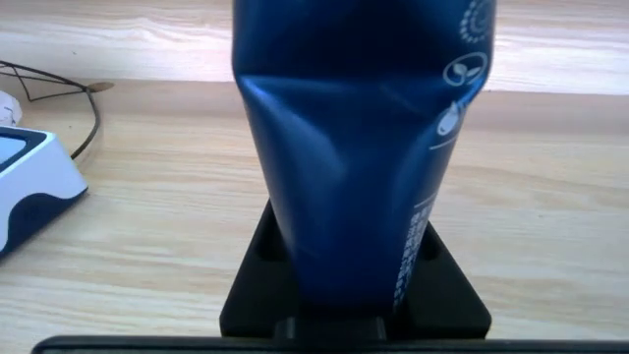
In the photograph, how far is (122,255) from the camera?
26.2cm

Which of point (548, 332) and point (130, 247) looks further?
point (130, 247)

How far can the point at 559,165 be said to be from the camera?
0.357 metres

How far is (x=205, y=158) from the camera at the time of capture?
369 mm

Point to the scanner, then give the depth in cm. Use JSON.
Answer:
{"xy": [29, 187], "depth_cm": 26.6}

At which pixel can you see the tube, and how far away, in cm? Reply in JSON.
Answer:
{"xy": [364, 147], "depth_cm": 4.7}

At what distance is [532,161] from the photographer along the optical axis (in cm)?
36.2

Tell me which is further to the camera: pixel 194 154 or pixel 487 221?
pixel 194 154

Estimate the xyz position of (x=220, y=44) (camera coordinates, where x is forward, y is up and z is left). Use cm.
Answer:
(50.9, 20.6, 14.9)

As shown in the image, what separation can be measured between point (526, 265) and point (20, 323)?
375mm

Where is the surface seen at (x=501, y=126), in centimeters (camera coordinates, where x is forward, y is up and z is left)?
(42.2, 6.3, -24.7)

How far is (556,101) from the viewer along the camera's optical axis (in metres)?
0.477

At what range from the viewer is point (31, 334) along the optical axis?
21.1 cm

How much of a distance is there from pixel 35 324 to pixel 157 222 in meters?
0.106

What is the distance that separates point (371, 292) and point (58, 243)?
0.312 m

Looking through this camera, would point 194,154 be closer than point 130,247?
No

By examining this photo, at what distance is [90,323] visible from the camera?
0.218 m

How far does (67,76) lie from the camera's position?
574 millimetres

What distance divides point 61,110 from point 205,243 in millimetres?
386
